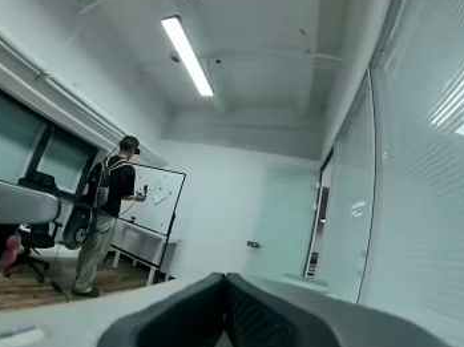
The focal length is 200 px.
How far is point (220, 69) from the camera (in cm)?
311.8
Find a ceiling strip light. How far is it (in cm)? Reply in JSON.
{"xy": [173, 25], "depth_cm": 176.8}
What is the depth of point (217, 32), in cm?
243.1
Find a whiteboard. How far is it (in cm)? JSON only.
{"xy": [152, 214], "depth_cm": 282.2}
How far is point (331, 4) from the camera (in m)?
1.681
